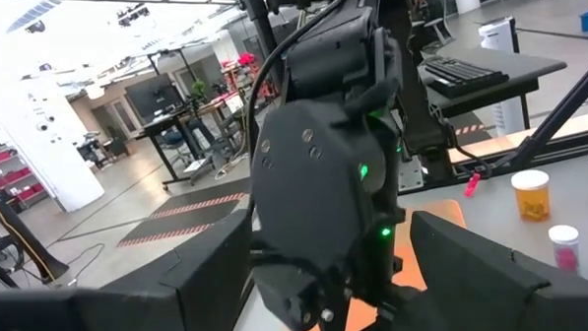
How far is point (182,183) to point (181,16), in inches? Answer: 95.3 inches.
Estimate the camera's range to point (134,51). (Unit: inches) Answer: 188.0 inches.
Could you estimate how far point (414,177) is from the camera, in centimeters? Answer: 65.7 centimeters.
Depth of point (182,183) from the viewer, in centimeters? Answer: 431.5 centimeters.
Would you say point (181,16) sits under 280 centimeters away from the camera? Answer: No.
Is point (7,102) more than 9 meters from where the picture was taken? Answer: No.
